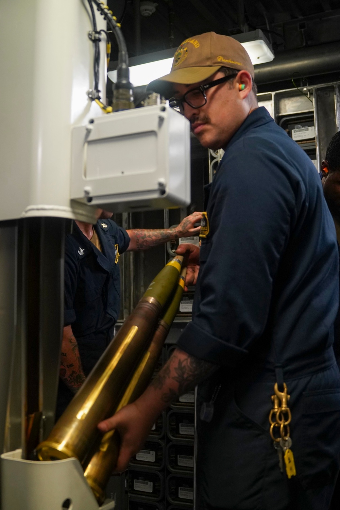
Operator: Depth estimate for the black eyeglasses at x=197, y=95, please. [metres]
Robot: 1.790 metres.
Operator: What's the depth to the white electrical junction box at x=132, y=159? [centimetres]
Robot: It's 134.2 centimetres away.
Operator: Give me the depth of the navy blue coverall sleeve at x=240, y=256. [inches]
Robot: Looks like 58.5 inches.
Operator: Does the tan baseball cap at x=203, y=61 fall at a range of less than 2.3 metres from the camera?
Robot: yes
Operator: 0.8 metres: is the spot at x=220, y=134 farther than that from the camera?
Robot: yes
